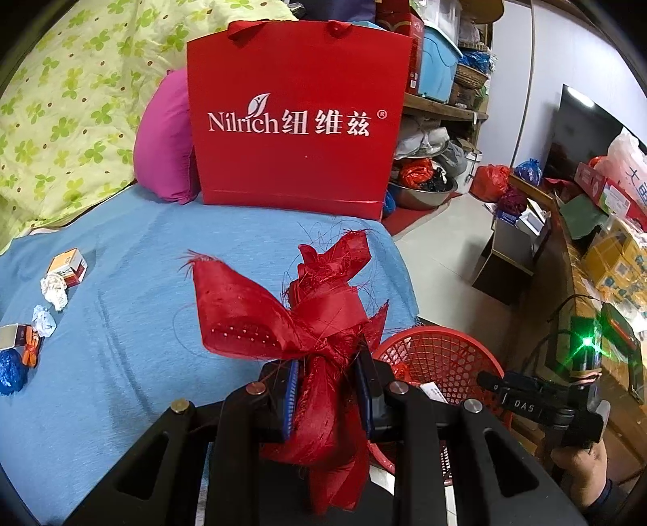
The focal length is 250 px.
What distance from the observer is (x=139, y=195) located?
1.717 feet

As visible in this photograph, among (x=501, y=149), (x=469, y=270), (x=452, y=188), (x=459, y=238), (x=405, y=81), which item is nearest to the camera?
(x=405, y=81)

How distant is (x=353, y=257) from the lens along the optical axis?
0.135 meters

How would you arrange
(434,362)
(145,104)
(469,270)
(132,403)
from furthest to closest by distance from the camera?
1. (469,270)
2. (145,104)
3. (434,362)
4. (132,403)

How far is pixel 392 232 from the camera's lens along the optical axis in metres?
1.148

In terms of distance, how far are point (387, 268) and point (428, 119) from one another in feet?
3.423

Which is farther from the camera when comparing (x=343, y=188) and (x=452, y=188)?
(x=452, y=188)

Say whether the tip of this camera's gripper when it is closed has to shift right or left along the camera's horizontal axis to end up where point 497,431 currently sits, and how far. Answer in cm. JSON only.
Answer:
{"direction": "right", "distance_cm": 5.1}

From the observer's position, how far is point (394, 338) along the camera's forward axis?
340 mm

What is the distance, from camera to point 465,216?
135.6 cm

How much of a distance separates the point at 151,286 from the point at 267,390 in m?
0.309

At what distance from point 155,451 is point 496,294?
1.116 metres

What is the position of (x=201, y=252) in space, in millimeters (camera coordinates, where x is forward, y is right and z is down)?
(345, -183, -39)

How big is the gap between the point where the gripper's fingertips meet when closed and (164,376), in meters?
0.194

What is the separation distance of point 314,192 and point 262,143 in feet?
0.397

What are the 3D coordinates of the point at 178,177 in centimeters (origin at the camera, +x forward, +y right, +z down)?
(43.3, -30.7, -21.4)

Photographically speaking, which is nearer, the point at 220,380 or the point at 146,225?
the point at 220,380

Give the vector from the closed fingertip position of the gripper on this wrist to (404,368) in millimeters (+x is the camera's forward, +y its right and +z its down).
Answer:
(250, 136, 115)

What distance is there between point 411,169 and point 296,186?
971 millimetres

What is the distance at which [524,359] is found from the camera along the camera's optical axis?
0.407 m

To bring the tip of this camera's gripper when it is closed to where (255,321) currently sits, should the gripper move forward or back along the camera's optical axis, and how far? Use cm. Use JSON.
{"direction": "back", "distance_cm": 4.0}

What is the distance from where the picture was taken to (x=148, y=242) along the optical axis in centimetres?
35.5

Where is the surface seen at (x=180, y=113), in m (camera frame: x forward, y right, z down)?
(0.363, -0.288, -0.336)

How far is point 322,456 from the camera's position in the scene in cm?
7.7

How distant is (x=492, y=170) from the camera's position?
1.437 meters

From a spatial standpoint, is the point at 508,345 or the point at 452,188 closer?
the point at 508,345

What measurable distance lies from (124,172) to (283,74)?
2.551ft
